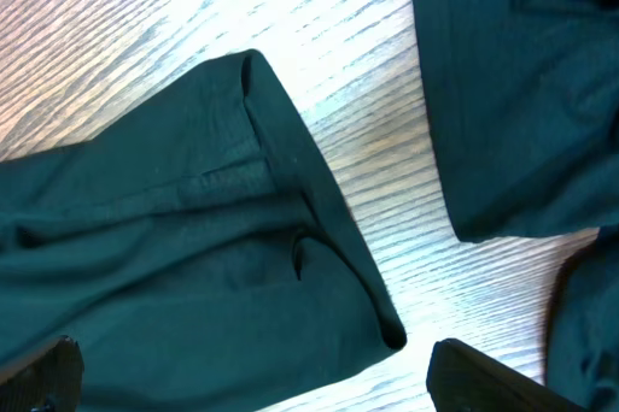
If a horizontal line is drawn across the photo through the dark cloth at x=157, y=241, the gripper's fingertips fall below it.
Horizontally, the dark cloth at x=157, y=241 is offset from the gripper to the left.
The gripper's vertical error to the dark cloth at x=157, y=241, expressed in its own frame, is 5.9 centimetres down.
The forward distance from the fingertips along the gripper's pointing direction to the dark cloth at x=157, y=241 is 16.8 centimetres.
